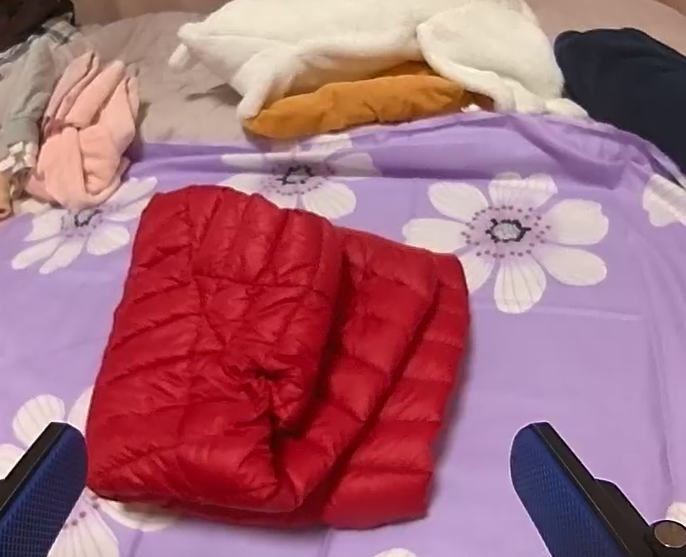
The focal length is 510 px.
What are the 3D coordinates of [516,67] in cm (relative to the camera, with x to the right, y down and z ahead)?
(24.3, -29.0, 63.0)

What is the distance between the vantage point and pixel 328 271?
1.160ft

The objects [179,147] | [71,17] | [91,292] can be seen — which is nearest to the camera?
[91,292]

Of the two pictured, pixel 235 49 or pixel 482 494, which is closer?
pixel 482 494

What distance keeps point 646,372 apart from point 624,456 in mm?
89

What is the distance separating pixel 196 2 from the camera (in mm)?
1361

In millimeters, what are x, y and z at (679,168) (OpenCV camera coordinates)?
(426, -137, 527)

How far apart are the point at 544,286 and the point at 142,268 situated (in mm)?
377

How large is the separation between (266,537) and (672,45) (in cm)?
111.4

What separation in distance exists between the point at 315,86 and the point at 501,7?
1.060 ft

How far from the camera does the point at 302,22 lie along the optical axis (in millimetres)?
645

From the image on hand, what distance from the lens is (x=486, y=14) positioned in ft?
2.13

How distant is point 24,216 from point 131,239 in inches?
11.79

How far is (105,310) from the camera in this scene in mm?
543

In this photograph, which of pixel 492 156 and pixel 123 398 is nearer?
pixel 123 398

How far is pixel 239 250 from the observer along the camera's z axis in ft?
1.16

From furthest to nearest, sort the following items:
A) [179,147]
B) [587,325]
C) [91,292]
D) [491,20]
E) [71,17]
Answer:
[71,17] > [179,147] > [491,20] > [91,292] > [587,325]

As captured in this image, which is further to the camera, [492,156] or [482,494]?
[492,156]

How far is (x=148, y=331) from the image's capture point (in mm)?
342

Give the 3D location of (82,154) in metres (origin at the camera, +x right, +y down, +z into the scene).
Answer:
(-0.422, -0.205, 0.734)

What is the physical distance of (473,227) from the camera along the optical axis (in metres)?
0.57

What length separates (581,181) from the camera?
0.60m

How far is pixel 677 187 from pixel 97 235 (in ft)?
2.59
